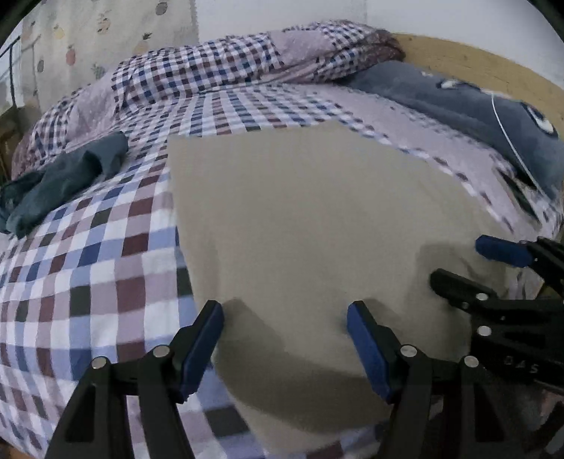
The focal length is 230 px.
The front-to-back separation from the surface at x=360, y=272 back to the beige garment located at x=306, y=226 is 2.4 cm.
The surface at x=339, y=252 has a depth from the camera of 14.8 cm.
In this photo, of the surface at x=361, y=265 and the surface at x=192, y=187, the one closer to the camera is the surface at x=361, y=265.
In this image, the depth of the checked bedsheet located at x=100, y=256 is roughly 14.8 cm.
